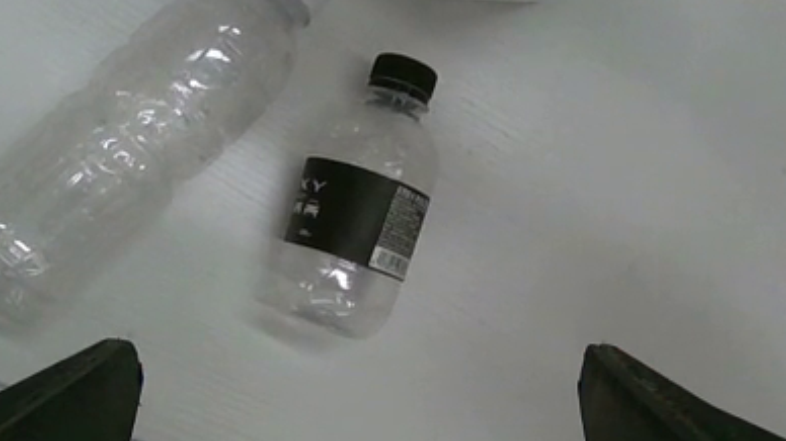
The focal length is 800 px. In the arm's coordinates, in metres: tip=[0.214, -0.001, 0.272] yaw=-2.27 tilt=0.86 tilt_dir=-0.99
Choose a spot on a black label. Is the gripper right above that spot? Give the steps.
Black label: pixel (351, 213)
Where the gripper would land: (212, 268)
Error right in the picture ≈ 0.056 m
Error up in the picture ≈ 0.027 m
Picture right, in the arm's axes = (cos(yaw), sin(yaw)) = (cos(-2.27), sin(-2.27)) = (-0.644, -0.765)
Picture up, in the arm's axes = (-sin(yaw), cos(yaw)) = (0.765, -0.644)
Move = error right * picture right + error up * picture up = 0.056 * (-0.644, -0.765) + 0.027 * (0.765, -0.644) = (-0.015, -0.060) m
Goal = tip + move = (0.214, -0.001) + (-0.015, -0.060) = (0.199, -0.061) m
Distance to move = sqrt((-0.015)^2 + (-0.060)^2) = 0.062 m
Lined up (within 0.02 m)? 0.062 >= 0.02, so no
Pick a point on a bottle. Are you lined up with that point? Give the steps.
Bottle: pixel (167, 102)
Where the gripper would land: (212, 268)
Error right in the picture ≈ -0.022 m
Error up in the picture ≈ 0.076 m
Picture right, in the arm's axes = (cos(yaw), sin(yaw)) = (cos(-2.27), sin(-2.27)) = (-0.644, -0.765)
Picture up, in the arm's axes = (-sin(yaw), cos(yaw)) = (0.765, -0.644)
Move = error right * picture right + error up * picture up = -0.022 * (-0.644, -0.765) + 0.076 * (0.765, -0.644) = (0.072, -0.032) m
Goal = tip + move = (0.214, -0.001) + (0.072, -0.032) = (0.286, -0.033) m
Distance to move = sqrt(0.072^2 + (-0.032)^2) = 0.079 m
Lined up (within 0.02 m)? 0.079 >= 0.02, so no
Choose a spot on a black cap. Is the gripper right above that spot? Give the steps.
Black cap: pixel (396, 71)
Where the gripper would land: (212, 268)
Error right in the picture ≈ 0.083 m
Error up in the picture ≈ 0.094 m
Picture right, in the arm's axes = (cos(yaw), sin(yaw)) = (cos(-2.27), sin(-2.27)) = (-0.644, -0.765)
Picture up, in the arm's axes = (-sin(yaw), cos(yaw)) = (0.765, -0.644)
Move = error right * picture right + error up * picture up = 0.083 * (-0.644, -0.765) + 0.094 * (0.765, -0.644) = (0.018, -0.124) m
Goal = tip + move = (0.214, -0.001) + (0.018, -0.124) = (0.232, -0.125) m
Distance to move = sqrt(0.018^2 + (-0.124)^2) = 0.125 m
Lined up (within 0.02 m)? 0.125 >= 0.02, so no
